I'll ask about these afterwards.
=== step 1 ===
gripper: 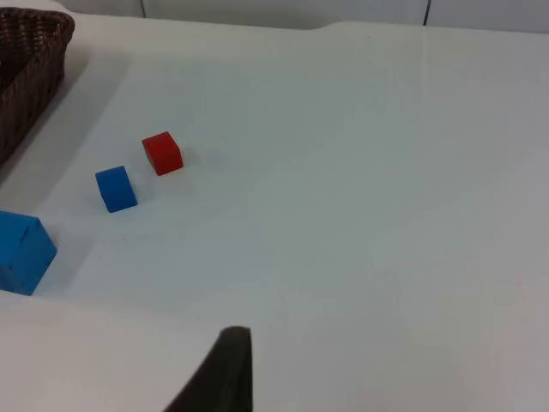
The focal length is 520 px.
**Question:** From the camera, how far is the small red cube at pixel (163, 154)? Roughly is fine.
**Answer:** roughly 525 millimeters

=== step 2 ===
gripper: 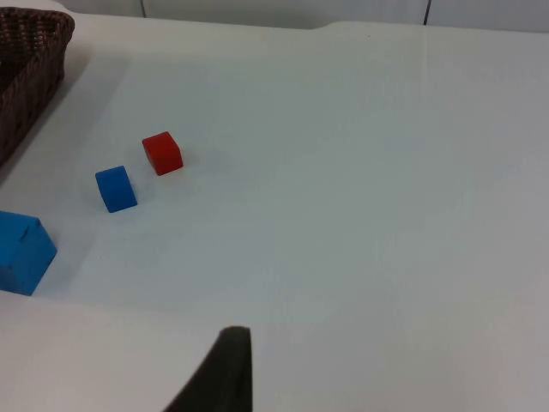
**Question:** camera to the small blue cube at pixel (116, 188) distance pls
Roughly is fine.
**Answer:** roughly 495 millimeters

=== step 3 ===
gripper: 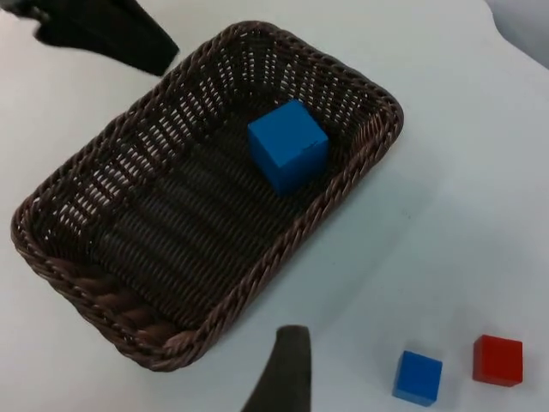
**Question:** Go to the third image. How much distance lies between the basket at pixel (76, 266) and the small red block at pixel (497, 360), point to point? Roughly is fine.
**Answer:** roughly 325 millimeters

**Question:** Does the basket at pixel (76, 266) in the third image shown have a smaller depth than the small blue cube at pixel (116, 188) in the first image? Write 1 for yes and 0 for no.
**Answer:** 1

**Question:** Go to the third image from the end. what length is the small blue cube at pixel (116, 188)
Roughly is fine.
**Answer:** roughly 42 millimeters

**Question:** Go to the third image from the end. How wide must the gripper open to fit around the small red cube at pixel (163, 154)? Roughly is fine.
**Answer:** roughly 32 millimeters

